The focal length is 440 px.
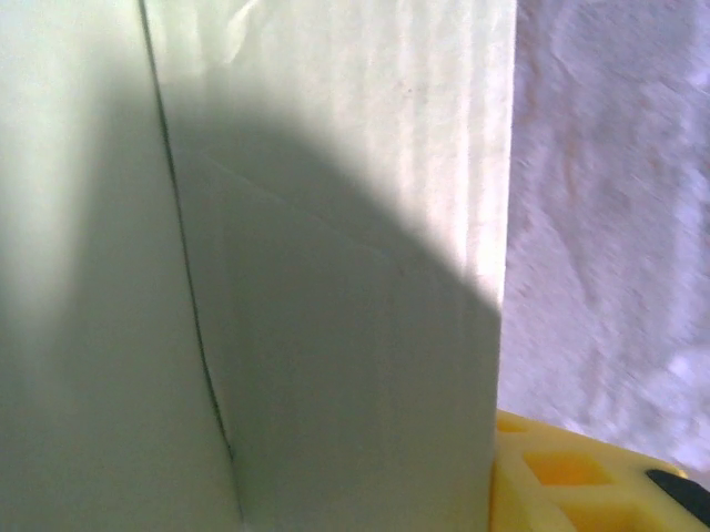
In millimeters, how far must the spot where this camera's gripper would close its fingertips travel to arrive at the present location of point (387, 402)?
34

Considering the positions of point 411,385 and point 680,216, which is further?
point 680,216

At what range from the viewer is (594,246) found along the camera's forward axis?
18.3 centimetres

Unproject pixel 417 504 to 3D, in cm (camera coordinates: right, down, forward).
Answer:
(0.9, 3.7, 6.7)

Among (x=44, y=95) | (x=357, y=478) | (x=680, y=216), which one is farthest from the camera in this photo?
(x=680, y=216)

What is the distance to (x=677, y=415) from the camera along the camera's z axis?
0.181m

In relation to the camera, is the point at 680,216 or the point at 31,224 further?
the point at 680,216

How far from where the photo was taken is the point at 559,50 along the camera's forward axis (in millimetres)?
177

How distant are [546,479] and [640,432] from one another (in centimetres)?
15.3

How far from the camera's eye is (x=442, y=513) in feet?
0.224

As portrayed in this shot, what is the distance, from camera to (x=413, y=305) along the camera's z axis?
0.197 ft

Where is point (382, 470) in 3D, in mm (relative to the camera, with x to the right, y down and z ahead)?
(3, 31, 66)

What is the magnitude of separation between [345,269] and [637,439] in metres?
0.193

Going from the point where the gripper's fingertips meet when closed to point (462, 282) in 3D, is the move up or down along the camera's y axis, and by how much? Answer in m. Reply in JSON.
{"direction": "up", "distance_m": 0.033}

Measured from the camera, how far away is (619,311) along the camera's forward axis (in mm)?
183

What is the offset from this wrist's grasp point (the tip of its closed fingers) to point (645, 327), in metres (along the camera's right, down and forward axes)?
(0.118, -0.010, 0.087)

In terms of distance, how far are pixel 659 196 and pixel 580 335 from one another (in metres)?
0.065

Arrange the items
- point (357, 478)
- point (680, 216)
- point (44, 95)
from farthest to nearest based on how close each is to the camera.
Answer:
1. point (680, 216)
2. point (357, 478)
3. point (44, 95)

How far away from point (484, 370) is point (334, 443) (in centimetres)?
2.5

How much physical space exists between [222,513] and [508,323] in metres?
0.164

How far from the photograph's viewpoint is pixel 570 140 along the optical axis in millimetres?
180

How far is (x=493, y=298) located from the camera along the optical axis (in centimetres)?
6.1

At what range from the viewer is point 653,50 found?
166mm

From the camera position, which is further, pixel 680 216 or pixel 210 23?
pixel 680 216

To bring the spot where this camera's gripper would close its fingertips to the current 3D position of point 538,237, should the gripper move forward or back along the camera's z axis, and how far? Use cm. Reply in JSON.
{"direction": "forward", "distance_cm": 9.7}

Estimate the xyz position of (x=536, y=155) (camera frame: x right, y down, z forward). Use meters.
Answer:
(0.075, -0.048, 0.186)

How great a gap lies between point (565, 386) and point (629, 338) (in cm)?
3.4
